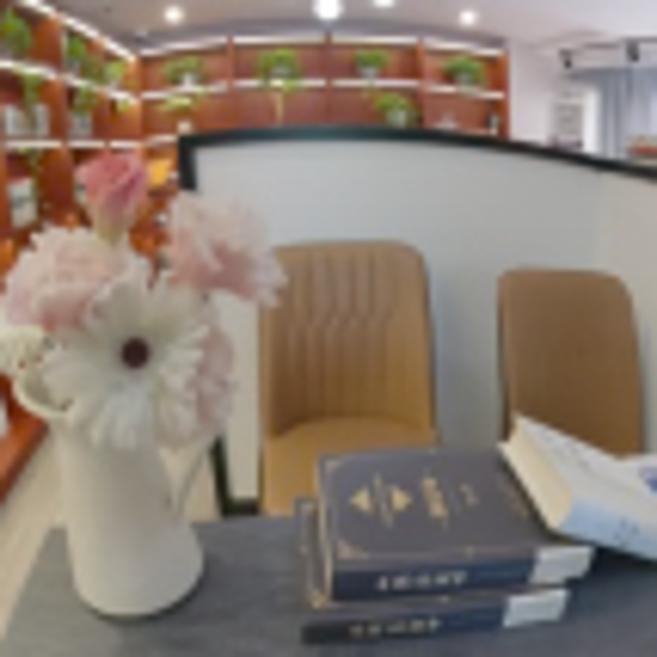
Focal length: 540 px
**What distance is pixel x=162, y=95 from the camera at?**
4.14 meters

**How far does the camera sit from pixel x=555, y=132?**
1.42 meters

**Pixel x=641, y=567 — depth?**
0.46 meters

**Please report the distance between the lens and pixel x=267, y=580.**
0.45 meters

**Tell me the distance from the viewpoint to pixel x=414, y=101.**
4.38 meters

